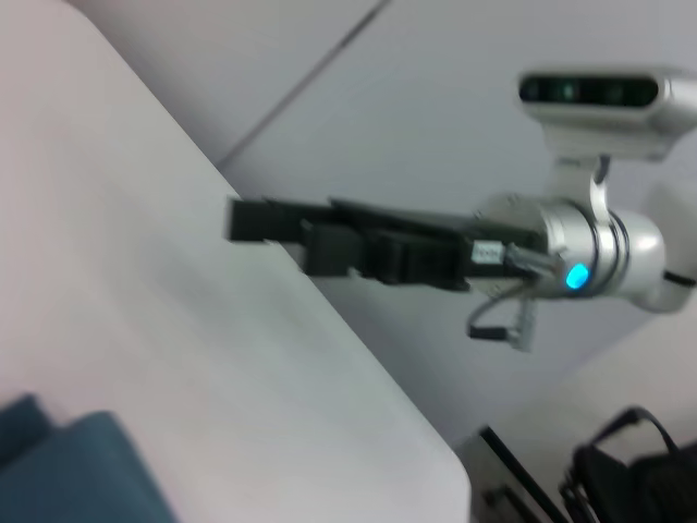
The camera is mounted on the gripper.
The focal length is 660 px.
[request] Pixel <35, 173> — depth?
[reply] Approximately 17.2 inches.
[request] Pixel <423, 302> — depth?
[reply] Approximately 26.9 inches.
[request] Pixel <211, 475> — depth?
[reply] Approximately 15.2 inches.
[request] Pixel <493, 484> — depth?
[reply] Approximately 98.1 inches.
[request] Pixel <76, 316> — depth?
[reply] Approximately 15.1 inches.
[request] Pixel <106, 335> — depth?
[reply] Approximately 15.4 inches.
